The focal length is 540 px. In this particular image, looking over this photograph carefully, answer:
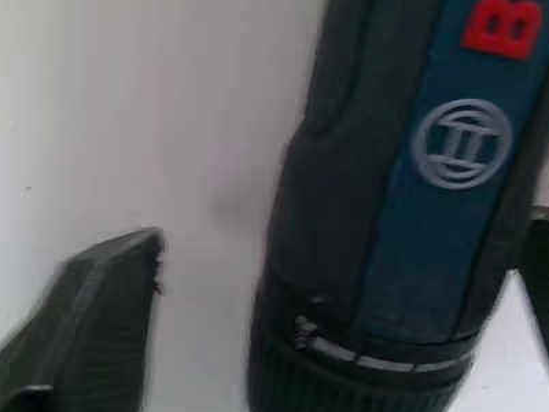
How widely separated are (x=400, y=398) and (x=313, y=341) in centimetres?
1.6

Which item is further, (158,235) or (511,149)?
(158,235)

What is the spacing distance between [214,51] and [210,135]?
15mm

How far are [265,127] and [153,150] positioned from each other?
0.022 meters

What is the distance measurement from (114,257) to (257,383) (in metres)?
0.035

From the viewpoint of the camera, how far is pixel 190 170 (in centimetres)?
10.3

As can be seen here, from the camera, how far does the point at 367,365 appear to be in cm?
8.2

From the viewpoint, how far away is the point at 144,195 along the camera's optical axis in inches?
4.22

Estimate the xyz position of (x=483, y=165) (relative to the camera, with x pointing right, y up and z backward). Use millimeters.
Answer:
(27, 5, -68)

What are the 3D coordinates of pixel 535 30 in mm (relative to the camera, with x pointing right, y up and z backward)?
(32, 21, -64)

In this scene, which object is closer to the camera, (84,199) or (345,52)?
(345,52)

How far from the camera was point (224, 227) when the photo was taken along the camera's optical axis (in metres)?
0.106

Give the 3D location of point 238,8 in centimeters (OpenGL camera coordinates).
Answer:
(-0.6, 3.3, -8.9)

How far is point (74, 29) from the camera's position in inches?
3.79

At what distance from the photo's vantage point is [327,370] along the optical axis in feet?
0.275

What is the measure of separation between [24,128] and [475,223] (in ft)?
0.278

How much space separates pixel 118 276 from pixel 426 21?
57 millimetres

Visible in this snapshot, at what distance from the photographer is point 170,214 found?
108mm

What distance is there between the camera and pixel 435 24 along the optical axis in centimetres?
6.2

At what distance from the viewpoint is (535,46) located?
0.064m
